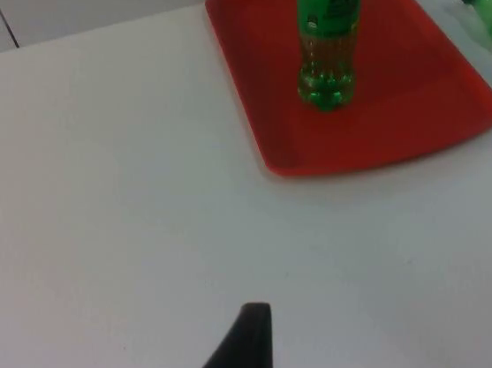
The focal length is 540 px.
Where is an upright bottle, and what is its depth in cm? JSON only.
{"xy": [327, 48], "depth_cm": 52.9}
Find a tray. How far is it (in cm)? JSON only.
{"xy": [406, 101], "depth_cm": 58.9}
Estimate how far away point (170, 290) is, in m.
0.457
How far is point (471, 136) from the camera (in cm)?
55.4
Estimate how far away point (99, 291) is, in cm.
46.0
